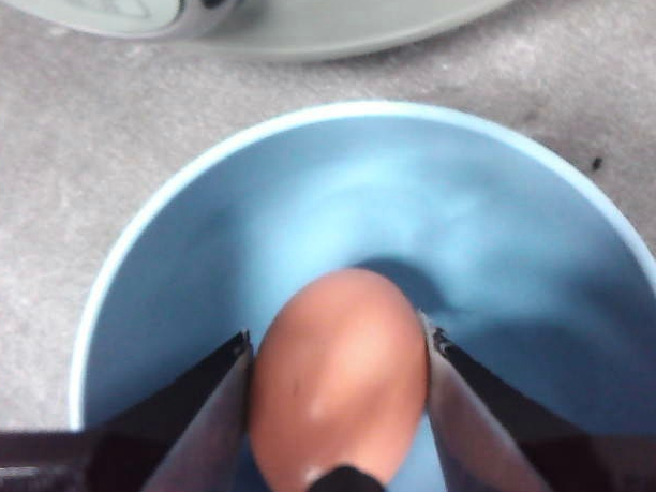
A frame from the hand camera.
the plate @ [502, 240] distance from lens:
12.1 cm.
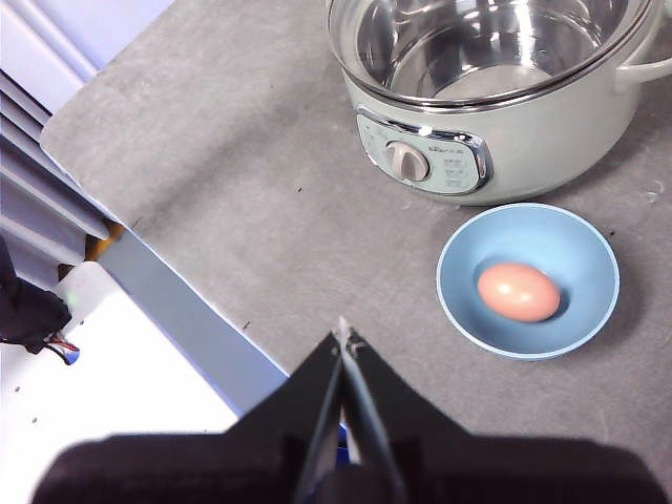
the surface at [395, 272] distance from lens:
43.2 cm.
